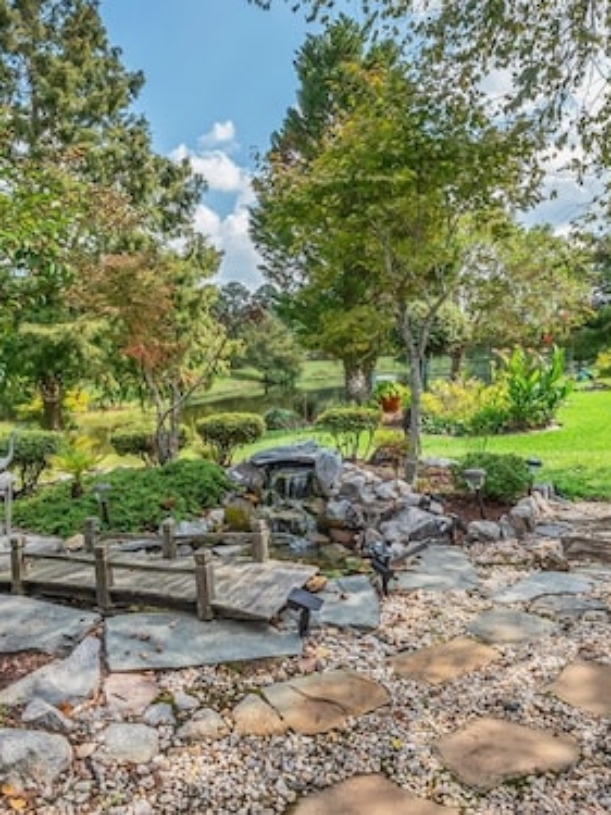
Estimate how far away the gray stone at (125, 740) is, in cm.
264.3
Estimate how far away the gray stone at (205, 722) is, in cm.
275.2
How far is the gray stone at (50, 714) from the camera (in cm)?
272.9
